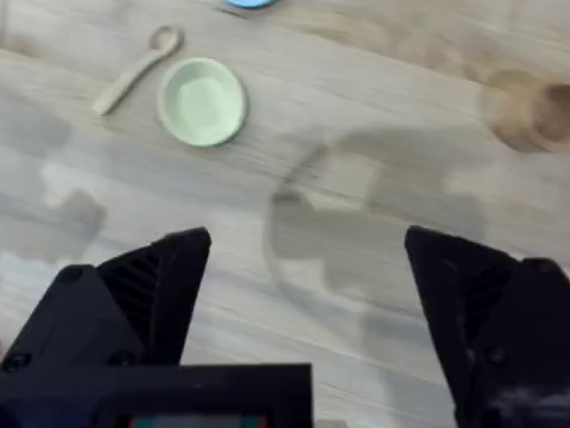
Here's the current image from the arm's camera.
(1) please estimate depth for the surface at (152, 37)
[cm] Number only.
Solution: 40.6
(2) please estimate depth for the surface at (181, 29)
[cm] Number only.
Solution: 40.2
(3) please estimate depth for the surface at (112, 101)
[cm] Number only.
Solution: 41.4
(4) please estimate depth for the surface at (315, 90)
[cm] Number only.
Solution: 39.7
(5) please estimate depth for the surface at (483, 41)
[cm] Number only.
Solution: 37.7
